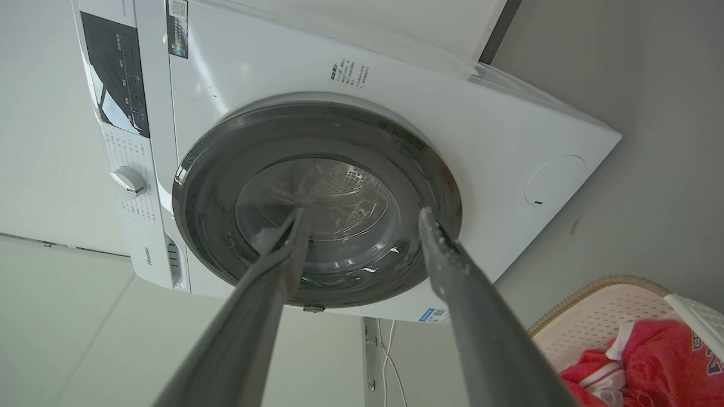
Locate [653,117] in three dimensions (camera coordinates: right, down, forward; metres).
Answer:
(0.481, -0.136, 0.425)

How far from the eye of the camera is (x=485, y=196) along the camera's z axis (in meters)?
0.508

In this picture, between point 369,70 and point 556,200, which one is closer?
point 369,70

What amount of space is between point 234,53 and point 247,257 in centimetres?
36.0

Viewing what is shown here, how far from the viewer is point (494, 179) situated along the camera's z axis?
0.487m

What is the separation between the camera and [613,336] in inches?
15.69

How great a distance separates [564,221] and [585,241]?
0.060 m

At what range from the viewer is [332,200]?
54.1 centimetres

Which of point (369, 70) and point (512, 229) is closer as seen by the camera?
point (369, 70)

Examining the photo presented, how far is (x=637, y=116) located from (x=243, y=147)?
25.22 inches

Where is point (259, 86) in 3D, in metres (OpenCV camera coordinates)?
(-0.142, -0.163, 0.393)

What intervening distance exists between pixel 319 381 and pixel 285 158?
1.259 metres

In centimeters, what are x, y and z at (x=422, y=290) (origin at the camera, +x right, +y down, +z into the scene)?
(15.0, 21.2, 65.4)

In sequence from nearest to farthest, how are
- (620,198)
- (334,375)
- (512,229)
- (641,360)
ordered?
(641,360)
(620,198)
(512,229)
(334,375)

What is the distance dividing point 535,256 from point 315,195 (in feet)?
1.616

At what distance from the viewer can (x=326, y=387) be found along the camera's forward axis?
1260 mm

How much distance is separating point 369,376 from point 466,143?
1344 millimetres

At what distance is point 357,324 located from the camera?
60.76 inches

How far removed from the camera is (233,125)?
36.5 cm

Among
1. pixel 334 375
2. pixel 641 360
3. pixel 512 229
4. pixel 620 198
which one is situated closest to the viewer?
pixel 641 360

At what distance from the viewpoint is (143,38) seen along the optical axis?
37.7cm

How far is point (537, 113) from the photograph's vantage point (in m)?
0.424
